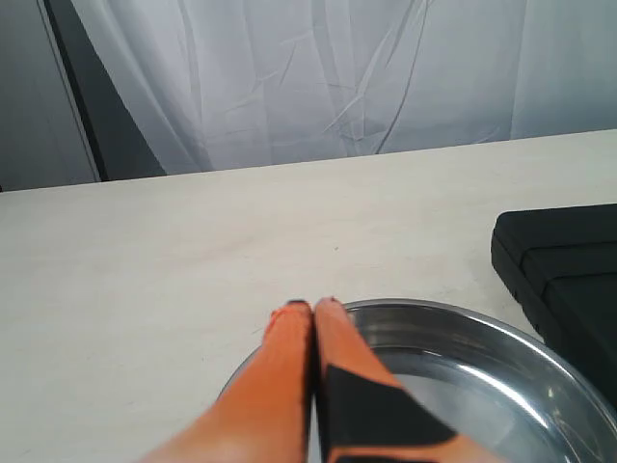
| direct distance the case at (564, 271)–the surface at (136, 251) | 34.0 centimeters |
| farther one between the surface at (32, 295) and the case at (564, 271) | the surface at (32, 295) |
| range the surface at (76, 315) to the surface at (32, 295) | 5.4 centimeters |
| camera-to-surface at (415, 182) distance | 49.5 centimeters |
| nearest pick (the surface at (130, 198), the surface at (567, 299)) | the surface at (567, 299) |
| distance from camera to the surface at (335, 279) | 36.6 centimeters |
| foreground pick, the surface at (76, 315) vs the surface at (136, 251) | the surface at (76, 315) |
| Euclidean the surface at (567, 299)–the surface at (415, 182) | 24.4 centimeters |
